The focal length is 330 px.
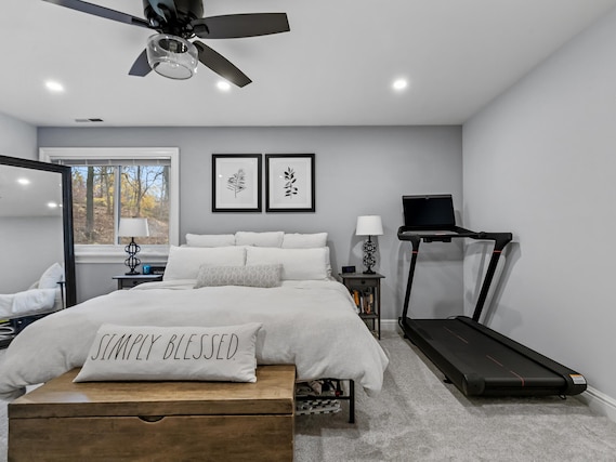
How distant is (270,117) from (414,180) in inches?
76.3

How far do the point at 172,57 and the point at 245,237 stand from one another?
2306mm

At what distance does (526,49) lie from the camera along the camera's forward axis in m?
2.52

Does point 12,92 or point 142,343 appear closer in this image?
point 142,343

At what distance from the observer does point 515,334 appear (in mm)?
3052

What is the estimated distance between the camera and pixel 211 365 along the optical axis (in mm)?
1689

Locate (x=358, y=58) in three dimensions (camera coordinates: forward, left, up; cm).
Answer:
(264, -40, 136)

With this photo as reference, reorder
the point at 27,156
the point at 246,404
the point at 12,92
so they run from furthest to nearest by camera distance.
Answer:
the point at 27,156 > the point at 12,92 > the point at 246,404

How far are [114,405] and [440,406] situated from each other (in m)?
1.95

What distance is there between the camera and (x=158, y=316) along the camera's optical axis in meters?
2.03

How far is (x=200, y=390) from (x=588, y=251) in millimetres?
2579

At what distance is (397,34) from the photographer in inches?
91.2

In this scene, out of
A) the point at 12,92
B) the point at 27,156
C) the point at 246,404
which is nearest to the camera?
the point at 246,404

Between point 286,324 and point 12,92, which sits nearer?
point 286,324

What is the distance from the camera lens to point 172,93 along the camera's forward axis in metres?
3.28

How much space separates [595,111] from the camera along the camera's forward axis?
7.25ft

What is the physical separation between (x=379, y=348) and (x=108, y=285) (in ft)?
12.1

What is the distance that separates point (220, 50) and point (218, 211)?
207 cm

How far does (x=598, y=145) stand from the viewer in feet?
7.19

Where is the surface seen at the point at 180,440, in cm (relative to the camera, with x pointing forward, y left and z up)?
(149, 57, -93)

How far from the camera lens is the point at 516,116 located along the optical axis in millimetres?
3082

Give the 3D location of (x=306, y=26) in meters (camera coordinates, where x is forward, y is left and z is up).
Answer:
(2.24, 0.01, 1.37)

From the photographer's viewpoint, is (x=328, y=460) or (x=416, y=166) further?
(x=416, y=166)
